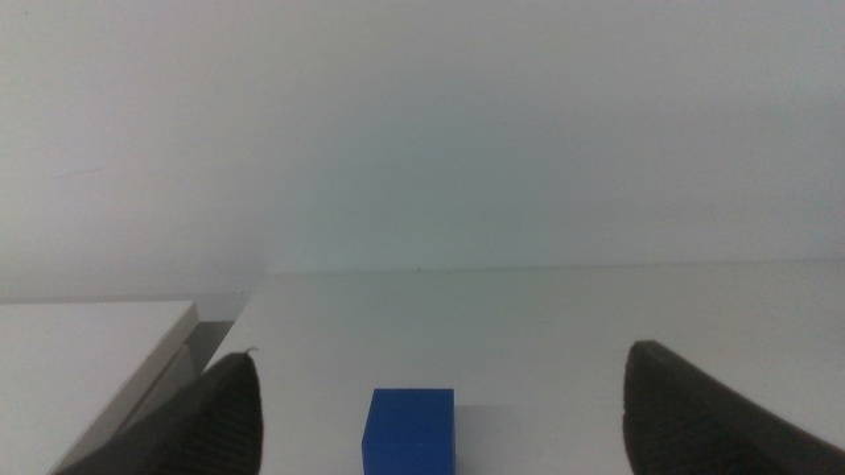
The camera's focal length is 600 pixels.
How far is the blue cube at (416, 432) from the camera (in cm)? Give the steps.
Physical size ~ 5.1 cm
Edges: (365, 432), (453, 432)
Apparent size = 453 - 365 = 88 px
Depth = focal length * physical size / apparent size = 600 * 5.1 / 88 = 34.8 cm
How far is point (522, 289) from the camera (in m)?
0.608
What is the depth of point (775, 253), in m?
0.639
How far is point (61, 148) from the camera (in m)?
0.624
